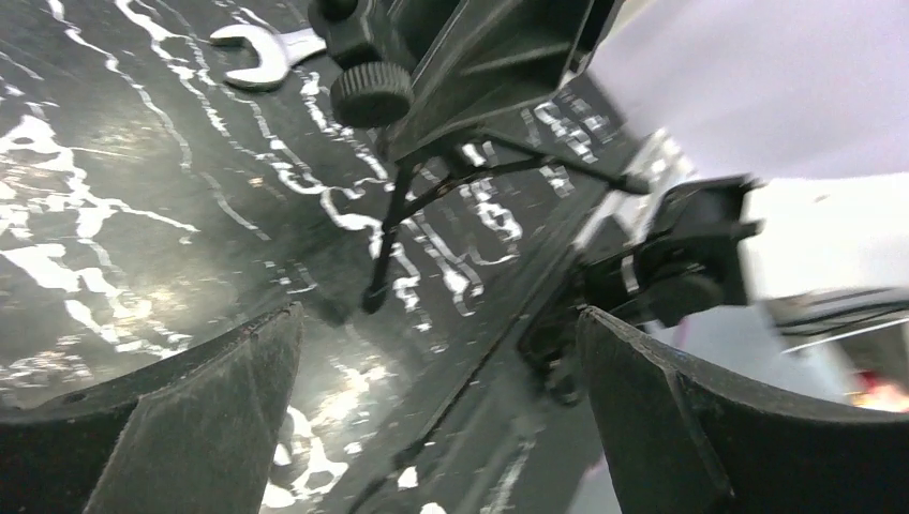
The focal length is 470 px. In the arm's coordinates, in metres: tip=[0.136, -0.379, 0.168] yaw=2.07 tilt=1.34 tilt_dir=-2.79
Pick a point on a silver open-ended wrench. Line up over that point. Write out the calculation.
Silver open-ended wrench: pixel (282, 48)
Spot straight below the gripper: (301, 382)
Offset right in the image ≈ -0.046 m
Offset up in the image ≈ 0.222 m
Image right, in the arm's axes = (cos(yaw), sin(yaw)) = (cos(2.07), sin(2.07)) = (-0.479, 0.878)
Image up, in the arm's axes = (-sin(yaw), cos(yaw)) = (-0.878, -0.479)
Move = offset right × image right + offset up × image up = -0.046 × (-0.479, 0.878) + 0.222 × (-0.878, -0.479) = (-0.173, -0.147) m
Target = tip + move = (0.136, -0.379) + (-0.173, -0.147) = (-0.037, -0.526) m
Length of the move = √((-0.173)² + (-0.147)²) = 0.227 m
Lined up to begin with (within 0.02 m)? 0.227 ≥ 0.02, so no
